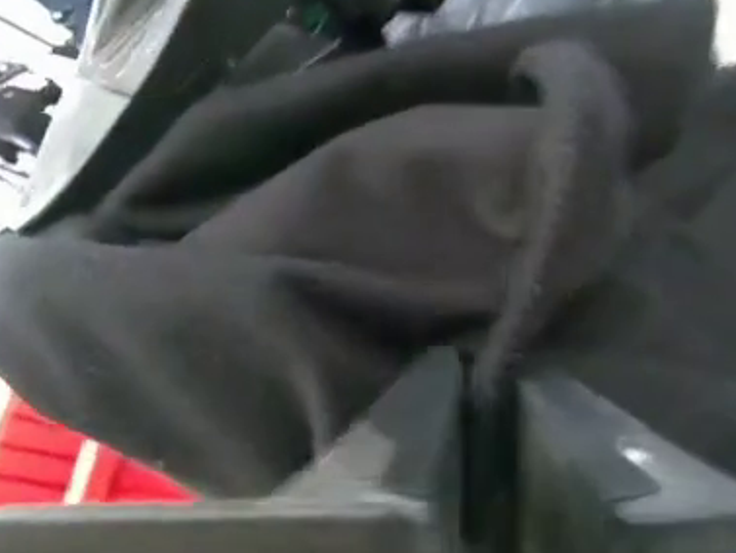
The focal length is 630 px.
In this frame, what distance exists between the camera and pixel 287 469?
0.371ft

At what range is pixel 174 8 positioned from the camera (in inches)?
5.07

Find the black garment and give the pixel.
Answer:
(539, 280)

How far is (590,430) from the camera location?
0.233ft

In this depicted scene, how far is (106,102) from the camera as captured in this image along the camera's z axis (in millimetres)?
134

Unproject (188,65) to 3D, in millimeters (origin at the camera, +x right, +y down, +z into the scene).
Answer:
(-37, -44, 133)

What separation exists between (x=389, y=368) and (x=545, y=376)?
3.1cm

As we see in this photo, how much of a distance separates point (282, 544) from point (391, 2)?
0.140 metres

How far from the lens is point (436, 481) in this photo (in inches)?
2.56

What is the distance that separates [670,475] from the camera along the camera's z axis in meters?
0.060

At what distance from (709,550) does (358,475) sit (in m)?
0.033

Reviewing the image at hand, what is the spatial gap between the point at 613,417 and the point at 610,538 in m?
0.019

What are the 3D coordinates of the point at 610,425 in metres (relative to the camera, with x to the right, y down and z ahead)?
(0.029, 0.017, 0.072)

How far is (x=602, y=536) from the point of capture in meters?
0.060

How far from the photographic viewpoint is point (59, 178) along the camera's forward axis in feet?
0.445
